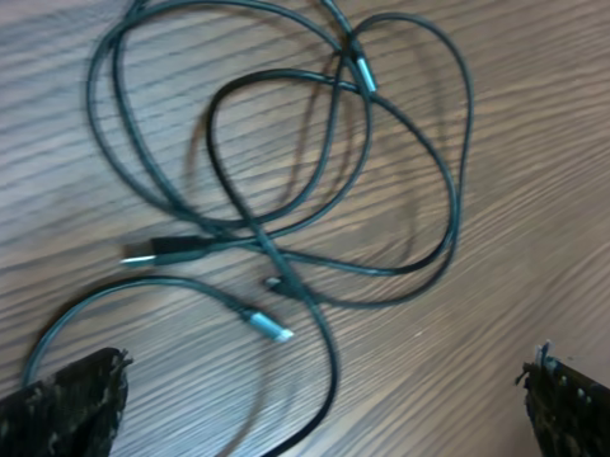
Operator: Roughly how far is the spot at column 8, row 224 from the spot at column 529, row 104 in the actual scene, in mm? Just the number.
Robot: 354
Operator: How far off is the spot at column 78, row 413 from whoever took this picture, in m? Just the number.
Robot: 0.081
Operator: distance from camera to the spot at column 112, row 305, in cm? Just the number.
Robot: 20.8
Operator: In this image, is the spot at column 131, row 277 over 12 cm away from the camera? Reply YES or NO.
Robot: YES
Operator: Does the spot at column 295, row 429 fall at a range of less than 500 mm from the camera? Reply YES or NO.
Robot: YES
